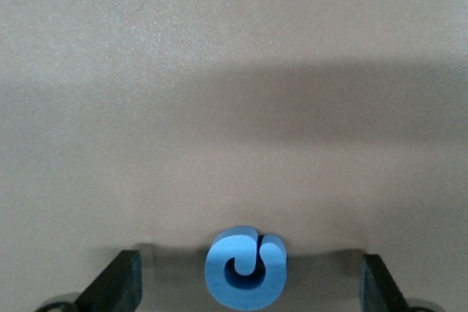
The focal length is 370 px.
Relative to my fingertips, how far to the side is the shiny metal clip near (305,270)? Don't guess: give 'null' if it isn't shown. null
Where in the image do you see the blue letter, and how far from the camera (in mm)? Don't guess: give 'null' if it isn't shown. (245,268), 142 mm
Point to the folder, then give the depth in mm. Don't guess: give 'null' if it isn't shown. null
